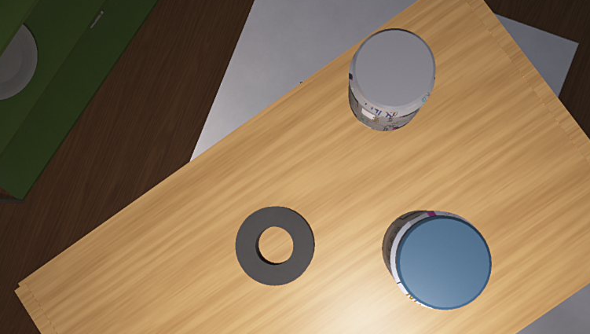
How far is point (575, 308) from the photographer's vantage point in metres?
0.63

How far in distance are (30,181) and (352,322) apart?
5.496 ft

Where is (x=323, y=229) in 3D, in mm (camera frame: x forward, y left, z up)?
(500, -25, -55)

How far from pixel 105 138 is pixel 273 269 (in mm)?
1548

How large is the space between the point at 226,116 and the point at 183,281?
1.860 ft

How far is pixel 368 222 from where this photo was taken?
0.50 meters

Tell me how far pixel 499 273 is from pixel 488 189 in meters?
0.07

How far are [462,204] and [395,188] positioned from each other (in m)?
0.06

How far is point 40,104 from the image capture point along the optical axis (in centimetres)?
190.9

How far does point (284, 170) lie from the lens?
50.7cm

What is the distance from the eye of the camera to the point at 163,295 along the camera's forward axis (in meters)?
0.51

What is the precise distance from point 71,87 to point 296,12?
113.1 cm

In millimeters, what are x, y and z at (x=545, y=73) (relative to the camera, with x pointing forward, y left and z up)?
(996, -434, 162)

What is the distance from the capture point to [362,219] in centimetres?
49.8

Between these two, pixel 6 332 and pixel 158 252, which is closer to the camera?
pixel 158 252

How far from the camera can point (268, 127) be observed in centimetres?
51.0

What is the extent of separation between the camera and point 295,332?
0.50 meters

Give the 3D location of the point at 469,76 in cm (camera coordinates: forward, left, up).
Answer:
(49.8, -15.1, 7.8)

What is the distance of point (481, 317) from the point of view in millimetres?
483
